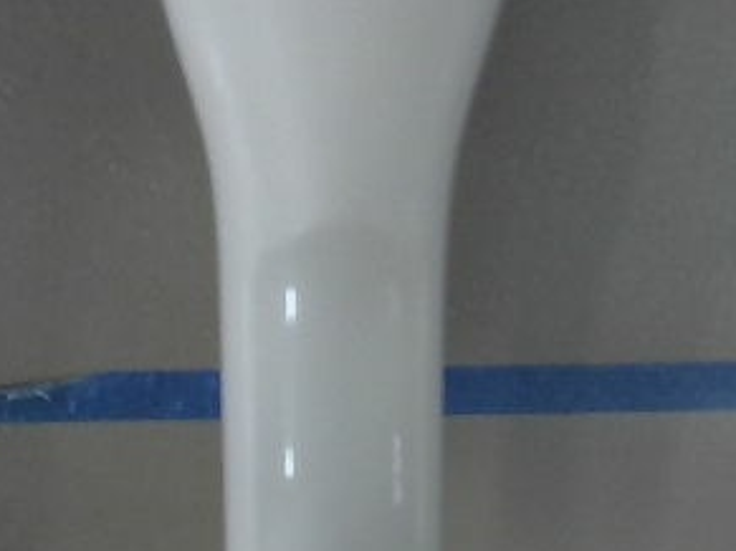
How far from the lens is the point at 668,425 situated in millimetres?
213

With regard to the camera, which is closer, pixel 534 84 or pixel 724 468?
pixel 534 84

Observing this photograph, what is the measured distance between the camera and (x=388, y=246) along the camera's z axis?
0.380 ft

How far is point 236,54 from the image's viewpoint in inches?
4.51

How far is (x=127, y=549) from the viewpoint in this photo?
0.677 ft

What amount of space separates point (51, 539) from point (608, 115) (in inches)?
4.62

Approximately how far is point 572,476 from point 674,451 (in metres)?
0.02

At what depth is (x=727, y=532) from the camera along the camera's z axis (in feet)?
0.74

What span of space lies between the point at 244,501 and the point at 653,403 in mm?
109

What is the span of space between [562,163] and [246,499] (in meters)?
0.09

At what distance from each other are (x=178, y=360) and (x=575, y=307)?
0.07 m

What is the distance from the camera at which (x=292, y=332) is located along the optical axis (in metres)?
0.12

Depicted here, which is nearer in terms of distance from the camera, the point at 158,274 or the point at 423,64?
the point at 423,64

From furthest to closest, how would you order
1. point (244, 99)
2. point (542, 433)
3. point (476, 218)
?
point (542, 433) > point (476, 218) > point (244, 99)

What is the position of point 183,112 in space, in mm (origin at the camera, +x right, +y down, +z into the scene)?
(-27, -24, 174)

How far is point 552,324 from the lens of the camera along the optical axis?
200 mm

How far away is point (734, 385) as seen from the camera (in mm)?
212

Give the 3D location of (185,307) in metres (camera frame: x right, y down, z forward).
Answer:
(-0.029, 0.005, 0.187)

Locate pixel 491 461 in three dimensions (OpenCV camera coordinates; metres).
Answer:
(0.022, 0.033, 0.210)

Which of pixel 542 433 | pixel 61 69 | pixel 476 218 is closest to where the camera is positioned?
pixel 61 69

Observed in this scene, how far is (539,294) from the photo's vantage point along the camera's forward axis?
0.20 m

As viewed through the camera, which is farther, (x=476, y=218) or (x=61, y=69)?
(x=476, y=218)

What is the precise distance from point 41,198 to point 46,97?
0.62 inches
